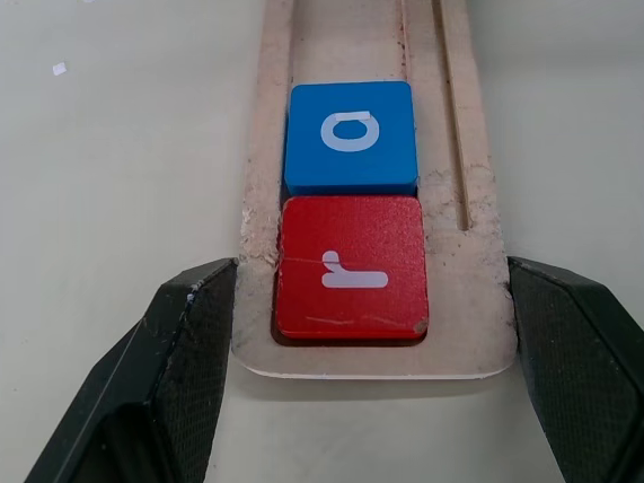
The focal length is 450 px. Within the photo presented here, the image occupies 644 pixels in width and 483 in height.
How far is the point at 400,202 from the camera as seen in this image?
0.101 m

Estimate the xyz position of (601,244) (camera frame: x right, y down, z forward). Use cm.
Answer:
(6.5, 0.1, 10.1)

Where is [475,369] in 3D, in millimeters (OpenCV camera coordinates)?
(31, 26, 90)

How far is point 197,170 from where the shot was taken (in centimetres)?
12.7

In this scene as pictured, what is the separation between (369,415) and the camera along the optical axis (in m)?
0.095

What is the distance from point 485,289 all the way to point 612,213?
1.51 inches

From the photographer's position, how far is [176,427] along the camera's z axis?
2.62 inches

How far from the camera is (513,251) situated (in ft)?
0.340

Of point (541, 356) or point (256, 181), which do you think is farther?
point (256, 181)

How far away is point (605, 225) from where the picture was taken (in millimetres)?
103

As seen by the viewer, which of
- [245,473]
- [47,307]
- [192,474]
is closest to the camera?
[192,474]

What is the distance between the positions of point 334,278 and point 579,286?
0.046 meters

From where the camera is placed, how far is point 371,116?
10.5cm

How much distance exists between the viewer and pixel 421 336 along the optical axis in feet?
0.302

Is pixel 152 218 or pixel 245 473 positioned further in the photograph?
pixel 152 218

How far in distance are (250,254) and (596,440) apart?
7.5 cm

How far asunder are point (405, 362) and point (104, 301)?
7.5 centimetres

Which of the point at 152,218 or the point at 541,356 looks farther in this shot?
the point at 152,218

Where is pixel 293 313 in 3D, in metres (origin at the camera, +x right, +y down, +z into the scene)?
(-0.006, 0.015, 0.093)

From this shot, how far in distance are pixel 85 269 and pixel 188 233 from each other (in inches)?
1.11

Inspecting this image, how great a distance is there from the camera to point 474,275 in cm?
9.7

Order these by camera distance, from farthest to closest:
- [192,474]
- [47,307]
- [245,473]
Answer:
1. [47,307]
2. [245,473]
3. [192,474]

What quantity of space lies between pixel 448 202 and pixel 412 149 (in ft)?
0.054
